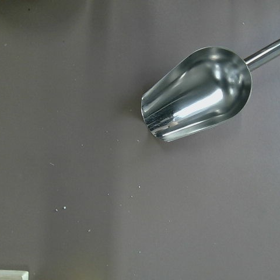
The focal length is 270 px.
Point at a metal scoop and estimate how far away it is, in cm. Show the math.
Pixel: (198, 96)
Edges: (209, 47), (247, 101)
Span in pixels = sqrt((247 - 209)^2 + (101 - 47)^2) = 66 px
True span ≈ 8.4 cm
Distance from the camera = focal length * true span / span in pixels = 270 * 8.4 / 66 = 34.4 cm
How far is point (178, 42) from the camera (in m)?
0.380
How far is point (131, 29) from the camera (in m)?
0.377
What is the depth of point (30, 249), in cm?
35.4
